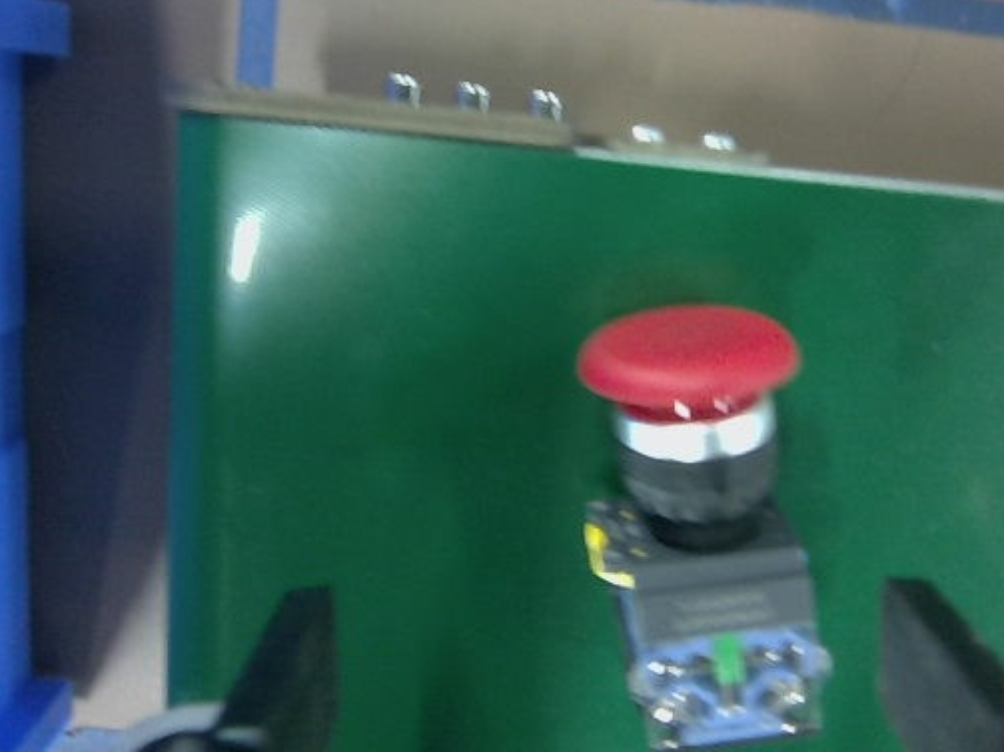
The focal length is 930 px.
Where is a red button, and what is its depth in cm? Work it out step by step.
Position in the image: (703, 358)
Edges: (579, 368), (798, 356)
Size in pixels = sqrt((798 - 579)^2 + (368 - 356)^2) = 219 px
Real size: about 4.4 cm
Distance = focal length * real size / size in pixels = 930 * 4.4 / 219 = 18.7 cm
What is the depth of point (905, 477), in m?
0.194
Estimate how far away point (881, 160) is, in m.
0.252
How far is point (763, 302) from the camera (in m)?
0.187
